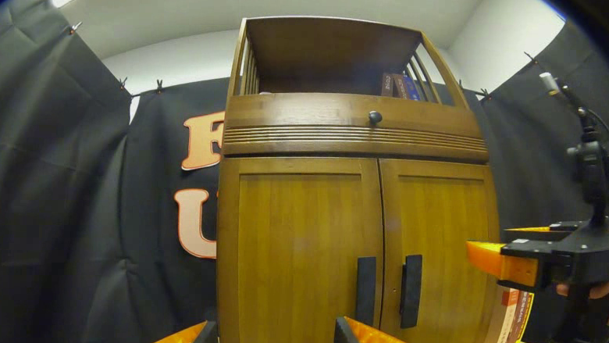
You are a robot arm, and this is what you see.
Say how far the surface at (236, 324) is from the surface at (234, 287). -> 8.0 cm
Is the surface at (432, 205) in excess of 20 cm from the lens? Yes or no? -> yes
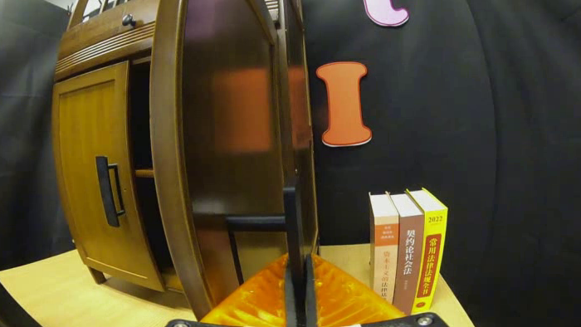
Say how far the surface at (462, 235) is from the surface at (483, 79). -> 66.5 cm
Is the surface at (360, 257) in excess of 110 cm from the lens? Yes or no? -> no
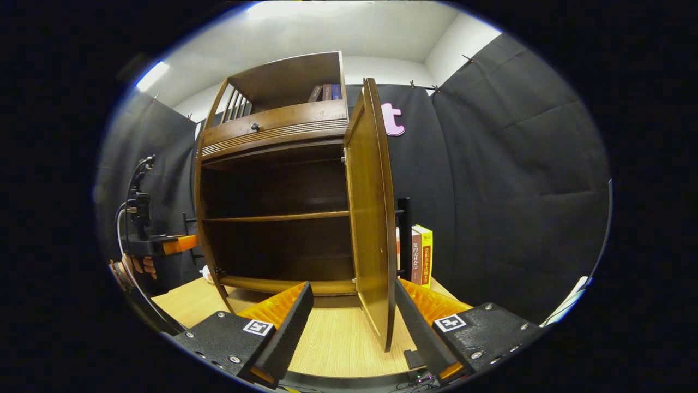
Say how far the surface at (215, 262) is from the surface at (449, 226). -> 127.5 cm
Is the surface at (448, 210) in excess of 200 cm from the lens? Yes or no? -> no
